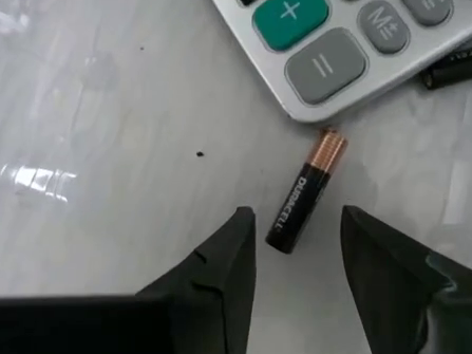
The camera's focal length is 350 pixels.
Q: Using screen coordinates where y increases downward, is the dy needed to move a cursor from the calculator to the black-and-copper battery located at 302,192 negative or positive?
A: Positive.
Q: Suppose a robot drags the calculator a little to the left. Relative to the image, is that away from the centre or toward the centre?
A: Toward the centre.
